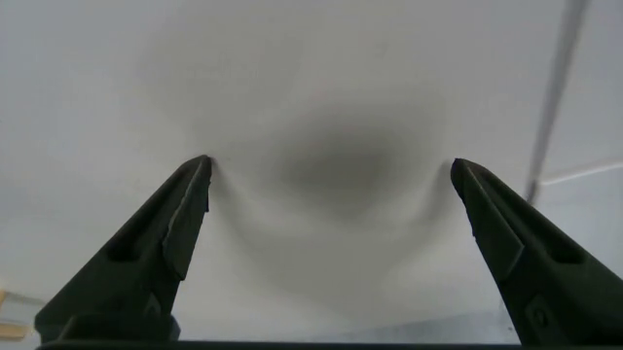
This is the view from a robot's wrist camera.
what depth is the spot at <310, 289> at About 24.6 cm
In three-dimensional space, how far apart are the spot at <335, 328> and the spot at <293, 328>? About 4.1 cm
Does the gap between the lens and the spot at <270, 311> exceed 53 cm? (yes/no) No
